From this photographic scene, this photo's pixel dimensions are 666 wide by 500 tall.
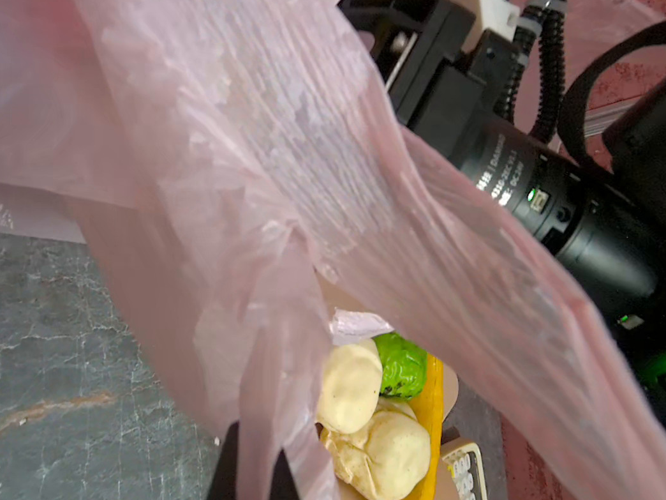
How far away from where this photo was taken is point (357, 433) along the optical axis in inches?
13.00

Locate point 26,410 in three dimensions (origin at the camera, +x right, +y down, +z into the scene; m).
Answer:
(-0.140, 0.069, 0.182)

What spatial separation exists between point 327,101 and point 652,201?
0.448 feet

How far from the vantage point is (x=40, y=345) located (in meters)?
0.190

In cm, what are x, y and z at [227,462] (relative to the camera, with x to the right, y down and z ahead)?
(-2.0, 3.6, 8.2)

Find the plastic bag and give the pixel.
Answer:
(175, 83)

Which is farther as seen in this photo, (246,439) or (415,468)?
(415,468)

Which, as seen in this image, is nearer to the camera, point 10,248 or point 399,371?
point 10,248

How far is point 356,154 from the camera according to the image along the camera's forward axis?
0.085m

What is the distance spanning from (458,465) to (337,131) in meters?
0.538

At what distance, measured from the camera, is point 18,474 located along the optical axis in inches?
7.02

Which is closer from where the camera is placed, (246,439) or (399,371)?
(246,439)

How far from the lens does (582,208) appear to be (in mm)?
175

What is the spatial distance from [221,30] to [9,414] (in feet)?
0.639

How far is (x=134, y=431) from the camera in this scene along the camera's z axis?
0.751 feet

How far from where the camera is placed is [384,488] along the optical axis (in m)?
0.322

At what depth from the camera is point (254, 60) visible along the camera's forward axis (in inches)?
2.85
